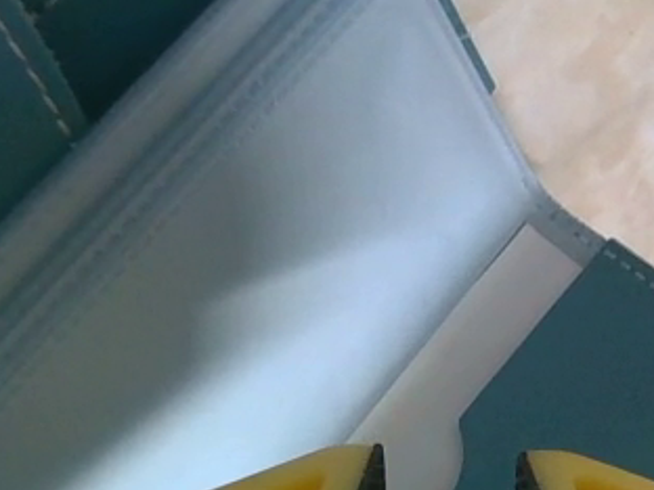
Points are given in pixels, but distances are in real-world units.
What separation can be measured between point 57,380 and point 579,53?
0.100 m

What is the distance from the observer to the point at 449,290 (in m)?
0.135

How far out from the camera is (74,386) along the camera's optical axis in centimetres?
9.0

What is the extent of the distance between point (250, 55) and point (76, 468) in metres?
0.048

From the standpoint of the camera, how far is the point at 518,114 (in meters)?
0.139

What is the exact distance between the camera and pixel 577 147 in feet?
0.499

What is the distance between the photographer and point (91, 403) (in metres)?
0.092

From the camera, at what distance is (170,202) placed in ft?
0.289

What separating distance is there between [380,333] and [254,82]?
52 millimetres

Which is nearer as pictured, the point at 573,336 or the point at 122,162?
the point at 122,162

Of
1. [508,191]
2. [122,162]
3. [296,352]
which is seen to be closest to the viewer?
[122,162]

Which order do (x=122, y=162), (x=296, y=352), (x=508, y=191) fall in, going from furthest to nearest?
(x=508, y=191) → (x=296, y=352) → (x=122, y=162)

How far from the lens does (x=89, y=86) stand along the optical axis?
86mm

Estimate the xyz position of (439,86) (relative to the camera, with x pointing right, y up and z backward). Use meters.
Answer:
(0.015, 0.021, -0.107)

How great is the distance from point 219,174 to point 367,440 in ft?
0.205

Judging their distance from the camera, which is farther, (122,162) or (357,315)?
(357,315)

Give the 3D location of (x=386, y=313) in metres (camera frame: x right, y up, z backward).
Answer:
(0.009, -0.010, -0.124)

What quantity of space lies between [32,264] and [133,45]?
0.024 meters

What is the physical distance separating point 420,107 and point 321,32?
22mm

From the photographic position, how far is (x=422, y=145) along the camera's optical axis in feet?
0.362

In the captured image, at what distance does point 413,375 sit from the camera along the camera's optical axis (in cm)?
13.8

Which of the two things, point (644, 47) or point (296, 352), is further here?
point (644, 47)

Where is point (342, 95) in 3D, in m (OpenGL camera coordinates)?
(0.002, 0.017, -0.095)
